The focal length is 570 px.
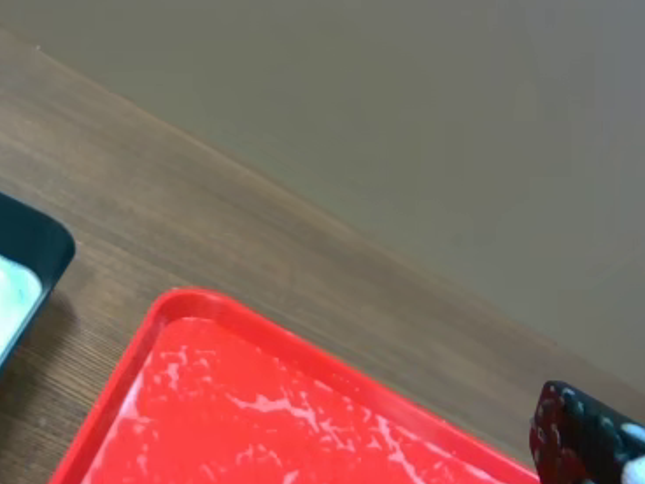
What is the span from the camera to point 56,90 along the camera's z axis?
1.690 feet

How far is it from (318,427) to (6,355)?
0.192m

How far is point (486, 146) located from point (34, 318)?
0.471 m

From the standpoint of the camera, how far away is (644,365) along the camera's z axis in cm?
73.4

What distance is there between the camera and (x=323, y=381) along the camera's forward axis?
39.9 centimetres

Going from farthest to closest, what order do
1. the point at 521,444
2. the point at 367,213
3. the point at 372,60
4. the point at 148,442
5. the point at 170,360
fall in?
the point at 367,213
the point at 372,60
the point at 521,444
the point at 170,360
the point at 148,442

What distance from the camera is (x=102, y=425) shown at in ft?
0.874

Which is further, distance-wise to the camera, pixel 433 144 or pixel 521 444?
pixel 433 144

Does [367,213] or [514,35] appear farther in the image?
[367,213]

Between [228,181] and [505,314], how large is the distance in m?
0.366

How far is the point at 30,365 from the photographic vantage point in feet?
0.907

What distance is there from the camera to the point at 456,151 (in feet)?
2.001

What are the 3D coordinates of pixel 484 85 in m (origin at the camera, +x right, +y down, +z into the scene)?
(0.157, -0.155, 0.576)

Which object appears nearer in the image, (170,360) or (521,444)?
(170,360)

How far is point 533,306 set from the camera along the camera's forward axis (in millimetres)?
698

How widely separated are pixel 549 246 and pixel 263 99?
352mm

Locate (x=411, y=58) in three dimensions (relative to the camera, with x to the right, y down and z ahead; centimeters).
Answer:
(8.5, -18.0, 56.4)

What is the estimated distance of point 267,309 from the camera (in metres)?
0.436

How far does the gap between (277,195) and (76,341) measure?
33.2 centimetres

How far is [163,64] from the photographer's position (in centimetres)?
57.1

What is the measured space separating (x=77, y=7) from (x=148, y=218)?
269 mm

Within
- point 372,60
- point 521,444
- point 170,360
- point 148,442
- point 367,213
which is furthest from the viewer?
point 367,213

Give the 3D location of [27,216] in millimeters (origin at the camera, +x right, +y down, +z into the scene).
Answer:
(-166, -14, 301)
